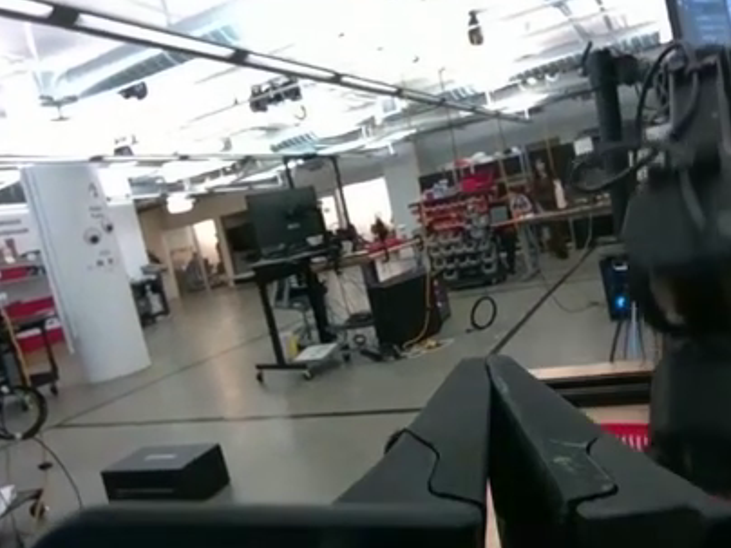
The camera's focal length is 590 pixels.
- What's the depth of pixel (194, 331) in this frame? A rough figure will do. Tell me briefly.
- 635 centimeters from the camera.
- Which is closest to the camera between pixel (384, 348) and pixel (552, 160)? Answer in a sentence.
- That would be pixel (384, 348).
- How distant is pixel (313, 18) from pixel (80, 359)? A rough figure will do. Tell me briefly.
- Estimated: 358 centimeters.
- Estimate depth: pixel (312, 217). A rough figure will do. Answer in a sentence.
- The camera is 457 centimeters from pixel (312, 217).
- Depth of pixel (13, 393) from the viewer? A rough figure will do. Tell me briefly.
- Close to 367 centimeters.
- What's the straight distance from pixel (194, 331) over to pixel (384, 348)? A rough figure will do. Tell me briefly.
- 259 centimeters
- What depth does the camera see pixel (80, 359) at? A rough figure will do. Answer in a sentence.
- The depth is 548 centimeters.
